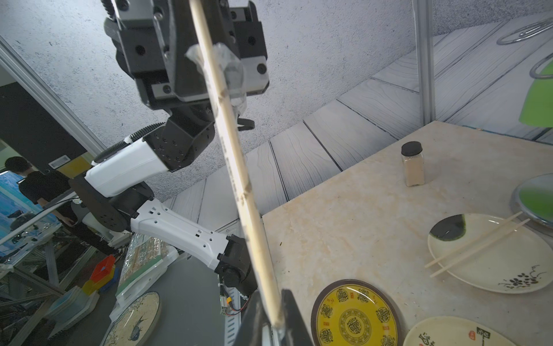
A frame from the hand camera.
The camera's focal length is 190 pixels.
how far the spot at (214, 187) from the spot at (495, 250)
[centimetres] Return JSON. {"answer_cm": 70}
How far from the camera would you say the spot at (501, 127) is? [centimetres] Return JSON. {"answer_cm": 52}
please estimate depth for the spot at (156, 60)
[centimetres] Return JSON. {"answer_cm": 14}
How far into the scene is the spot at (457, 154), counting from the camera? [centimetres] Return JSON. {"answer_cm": 53}
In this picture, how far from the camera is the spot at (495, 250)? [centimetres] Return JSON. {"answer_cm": 34}
